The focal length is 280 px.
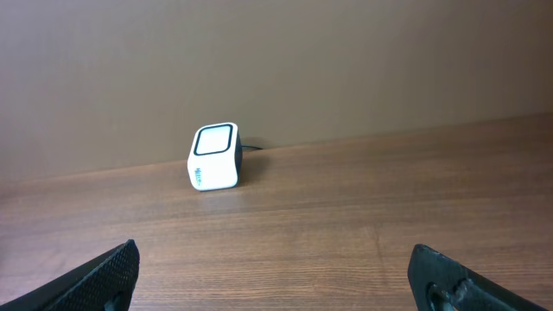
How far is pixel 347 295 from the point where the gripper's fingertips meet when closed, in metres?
0.23

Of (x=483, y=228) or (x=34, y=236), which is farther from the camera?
(x=34, y=236)

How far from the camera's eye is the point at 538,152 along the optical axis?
439 millimetres

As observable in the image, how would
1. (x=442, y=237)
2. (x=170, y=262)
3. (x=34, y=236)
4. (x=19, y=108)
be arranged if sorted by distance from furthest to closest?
(x=19, y=108), (x=34, y=236), (x=170, y=262), (x=442, y=237)

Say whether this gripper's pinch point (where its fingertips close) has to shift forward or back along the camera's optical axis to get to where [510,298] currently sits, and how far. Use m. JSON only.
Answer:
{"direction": "back", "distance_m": 0.034}

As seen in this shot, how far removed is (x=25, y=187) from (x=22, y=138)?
124 mm

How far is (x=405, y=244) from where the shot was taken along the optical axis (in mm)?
325

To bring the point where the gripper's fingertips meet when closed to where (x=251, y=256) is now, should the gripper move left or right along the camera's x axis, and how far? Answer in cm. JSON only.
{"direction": "left", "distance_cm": 2.9}

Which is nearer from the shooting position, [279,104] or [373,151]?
[373,151]

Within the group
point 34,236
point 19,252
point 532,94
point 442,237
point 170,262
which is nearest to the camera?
point 442,237

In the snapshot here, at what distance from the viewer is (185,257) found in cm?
37.1

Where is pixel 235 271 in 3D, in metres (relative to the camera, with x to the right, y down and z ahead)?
(-0.046, 0.140, 0.334)

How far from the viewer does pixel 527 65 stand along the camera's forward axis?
0.52 meters

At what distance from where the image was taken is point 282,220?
1.322 feet

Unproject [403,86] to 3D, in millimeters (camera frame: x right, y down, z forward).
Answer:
(259, -135, 557)

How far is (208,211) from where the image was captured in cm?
46.0

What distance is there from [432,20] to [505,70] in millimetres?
175

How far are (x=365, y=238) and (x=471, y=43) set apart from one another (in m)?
0.43

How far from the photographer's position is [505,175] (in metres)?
0.40

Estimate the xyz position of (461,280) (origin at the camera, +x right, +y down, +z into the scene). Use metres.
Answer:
(0.047, 0.031, 0.069)

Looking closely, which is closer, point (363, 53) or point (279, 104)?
point (363, 53)

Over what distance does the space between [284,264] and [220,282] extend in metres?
0.08

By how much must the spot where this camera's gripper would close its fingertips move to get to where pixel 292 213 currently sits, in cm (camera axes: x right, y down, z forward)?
(2.7, 5.3, 31.8)

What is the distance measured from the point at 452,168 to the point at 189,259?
0.42 meters

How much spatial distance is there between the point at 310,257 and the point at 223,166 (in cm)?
23.2

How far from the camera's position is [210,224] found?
1.403ft

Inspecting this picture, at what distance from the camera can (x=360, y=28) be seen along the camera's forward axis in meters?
0.52
